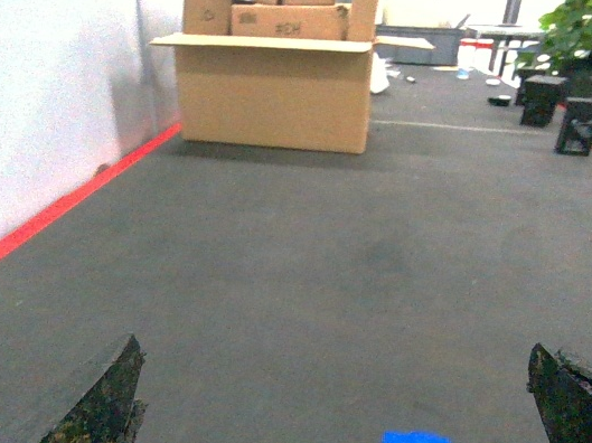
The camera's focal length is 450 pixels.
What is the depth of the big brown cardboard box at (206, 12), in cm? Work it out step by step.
Real size ≈ 11.4 cm
Opposite edges: (183, 11), (230, 15)
Size in the image = √((230 − 183)² + (15 − 11)²) = 47 px
Depth = focal length × real size ÷ size in the image = 450 × 11.4 ÷ 47 = 109.1 cm
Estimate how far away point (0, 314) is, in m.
0.524
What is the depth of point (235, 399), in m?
0.417
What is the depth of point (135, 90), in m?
1.075
